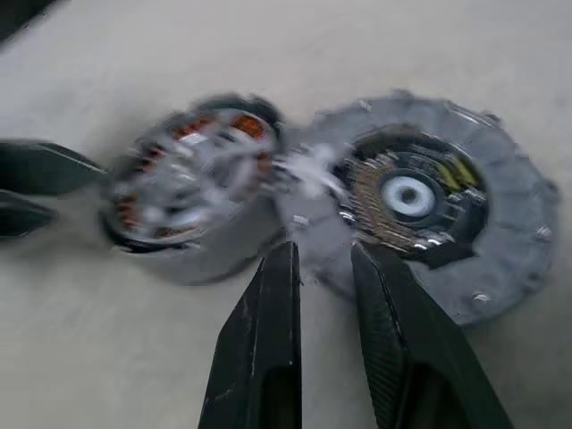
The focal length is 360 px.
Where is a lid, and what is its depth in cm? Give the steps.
Position in the image: (421, 200)
Endpoints: (286, 174), (555, 236)
Apparent size = √((555 − 286)² + (236 − 174)²) = 276 px
Physical size ≈ 8.2 cm
Depth = focal length × physical size ÷ apparent size = 360 × 8.2 ÷ 276 = 10.7 cm
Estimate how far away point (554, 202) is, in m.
0.10
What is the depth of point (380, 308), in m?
0.07
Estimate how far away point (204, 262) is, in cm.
13.2
